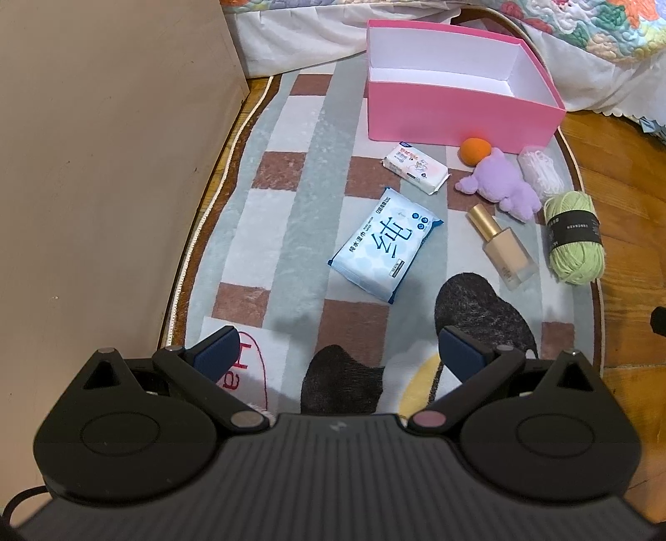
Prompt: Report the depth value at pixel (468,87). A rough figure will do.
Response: 46cm.

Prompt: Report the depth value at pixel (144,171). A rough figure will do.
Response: 28cm.

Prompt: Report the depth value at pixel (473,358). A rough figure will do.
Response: 10cm.

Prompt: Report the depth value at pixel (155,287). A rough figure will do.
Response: 32cm.

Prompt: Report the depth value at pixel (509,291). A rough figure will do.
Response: 33cm.

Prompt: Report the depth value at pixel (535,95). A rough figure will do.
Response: 38cm.

